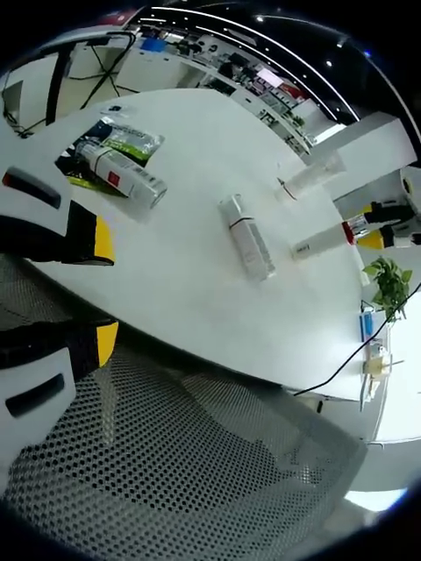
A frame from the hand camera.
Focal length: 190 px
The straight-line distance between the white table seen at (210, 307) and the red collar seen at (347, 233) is 26 cm.
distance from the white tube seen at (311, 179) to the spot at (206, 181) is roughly 23 cm
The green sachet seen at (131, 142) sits 19 cm from the camera.
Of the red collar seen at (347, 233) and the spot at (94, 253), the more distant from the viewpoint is the red collar seen at (347, 233).
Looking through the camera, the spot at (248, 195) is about 29 cm away.
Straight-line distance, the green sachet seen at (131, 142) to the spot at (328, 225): 74 cm.
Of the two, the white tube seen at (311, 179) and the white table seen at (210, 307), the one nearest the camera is the white table.
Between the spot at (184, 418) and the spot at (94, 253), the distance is 13 cm.
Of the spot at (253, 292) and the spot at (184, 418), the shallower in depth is the spot at (184, 418).
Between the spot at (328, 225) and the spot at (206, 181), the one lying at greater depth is the spot at (328, 225).
